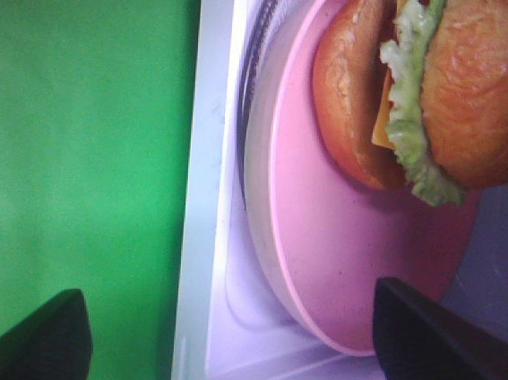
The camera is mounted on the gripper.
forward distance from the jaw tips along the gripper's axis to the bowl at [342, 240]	134 millimetres
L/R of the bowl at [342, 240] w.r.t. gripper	right
